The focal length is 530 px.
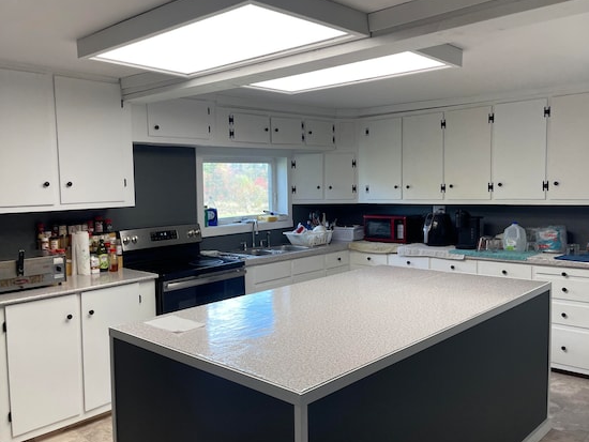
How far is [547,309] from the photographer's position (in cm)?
293

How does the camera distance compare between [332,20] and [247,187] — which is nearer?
[332,20]

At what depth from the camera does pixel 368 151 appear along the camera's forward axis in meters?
5.16

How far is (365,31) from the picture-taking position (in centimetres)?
220

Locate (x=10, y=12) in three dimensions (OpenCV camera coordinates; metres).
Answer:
(-1.14, -0.84, 2.13)

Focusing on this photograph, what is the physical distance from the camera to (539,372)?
2.91 m

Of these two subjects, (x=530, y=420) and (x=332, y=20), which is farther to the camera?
(x=530, y=420)

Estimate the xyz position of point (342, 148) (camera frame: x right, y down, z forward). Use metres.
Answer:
(0.47, -0.72, 5.22)

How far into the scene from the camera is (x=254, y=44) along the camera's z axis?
2172mm

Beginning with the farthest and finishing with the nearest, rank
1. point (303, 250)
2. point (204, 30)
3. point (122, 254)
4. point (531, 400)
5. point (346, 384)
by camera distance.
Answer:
1. point (303, 250)
2. point (122, 254)
3. point (531, 400)
4. point (204, 30)
5. point (346, 384)

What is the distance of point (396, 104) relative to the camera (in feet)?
16.0

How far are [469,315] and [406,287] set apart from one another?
0.62m

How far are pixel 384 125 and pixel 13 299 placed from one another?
3477mm

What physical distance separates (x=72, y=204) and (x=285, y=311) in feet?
5.71

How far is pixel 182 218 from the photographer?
14.3ft

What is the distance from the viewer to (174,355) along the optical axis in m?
1.85

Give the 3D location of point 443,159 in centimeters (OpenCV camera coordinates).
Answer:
(132, -54, 469)

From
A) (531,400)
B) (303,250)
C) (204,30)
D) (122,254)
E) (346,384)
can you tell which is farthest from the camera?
(303,250)

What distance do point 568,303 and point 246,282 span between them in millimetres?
2396

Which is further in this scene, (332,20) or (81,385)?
(81,385)

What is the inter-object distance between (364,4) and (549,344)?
6.94 ft

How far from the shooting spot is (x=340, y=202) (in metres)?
5.27

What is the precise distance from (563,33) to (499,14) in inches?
36.6
